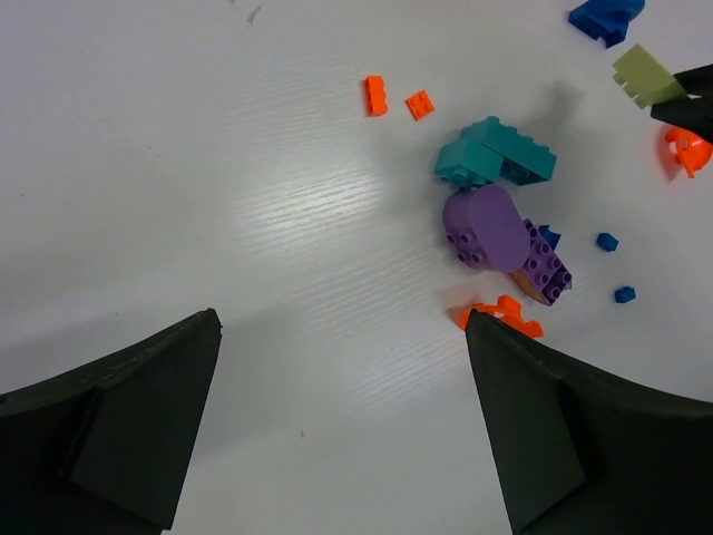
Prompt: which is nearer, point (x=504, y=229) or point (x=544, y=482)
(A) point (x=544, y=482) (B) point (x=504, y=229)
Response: A

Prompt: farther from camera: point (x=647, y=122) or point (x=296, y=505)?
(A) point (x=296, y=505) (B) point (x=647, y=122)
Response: B

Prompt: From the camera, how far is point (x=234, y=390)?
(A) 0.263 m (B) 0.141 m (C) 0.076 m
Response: A

